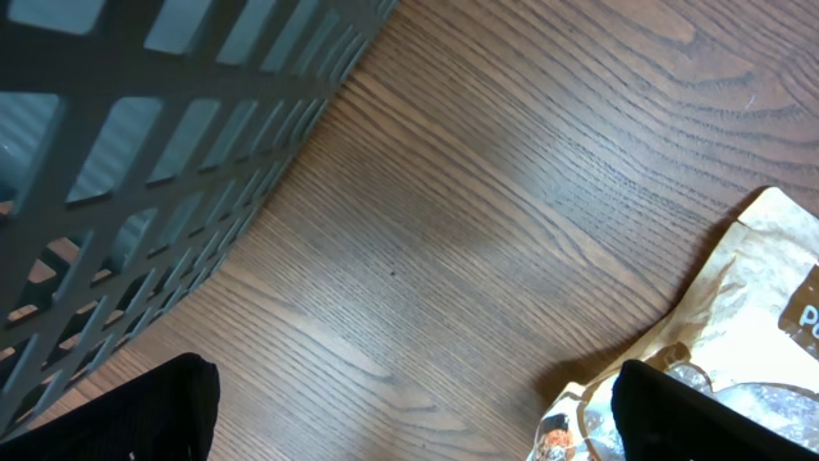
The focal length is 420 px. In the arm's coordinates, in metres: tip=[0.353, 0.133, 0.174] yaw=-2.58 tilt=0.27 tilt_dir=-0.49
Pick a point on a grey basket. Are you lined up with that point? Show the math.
Grey basket: at (228, 71)
Going straight down, the gripper lands at: (447, 222)
Gap right in the picture ≈ -0.049 m
Gap up in the picture ≈ 0.070 m
Picture right, in the arm's axes = (cos(yaw), sin(yaw)) = (cos(-2.58), sin(-2.58)) = (-0.846, -0.533)
Picture up, in the arm's axes = (-sin(yaw), cos(yaw)) = (0.533, -0.846)
Move = gap right * picture right + gap up * picture up = -0.049 * (-0.846, -0.533) + 0.070 * (0.533, -0.846) = (0.079, -0.033) m
Target = tip + move = (0.353, 0.133) + (0.079, -0.033) = (0.432, 0.100) m
Distance to move = sqrt(0.079^2 + (-0.033)^2) = 0.086 m
Lined up (within 0.02 m)? 0.086 >= 0.02, so no
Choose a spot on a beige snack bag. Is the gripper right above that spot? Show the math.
Beige snack bag: at (732, 343)
Going straight down, the gripper lands at: (447, 222)
Gap right in the picture ≈ 0.164 m
Gap up in the picture ≈ -0.056 m
Picture right, in the arm's axes = (cos(yaw), sin(yaw)) = (cos(-2.58), sin(-2.58)) = (-0.846, -0.533)
Picture up, in the arm's axes = (-sin(yaw), cos(yaw)) = (0.533, -0.846)
Move = gap right * picture right + gap up * picture up = 0.164 * (-0.846, -0.533) + (-0.056) * (0.533, -0.846) = (-0.169, -0.040) m
Target = tip + move = (0.353, 0.133) + (-0.169, -0.040) = (0.184, 0.093) m
Distance to move = sqrt((-0.169)^2 + (-0.040)^2) = 0.174 m
Lined up (within 0.02 m)? 0.174 >= 0.02, so no
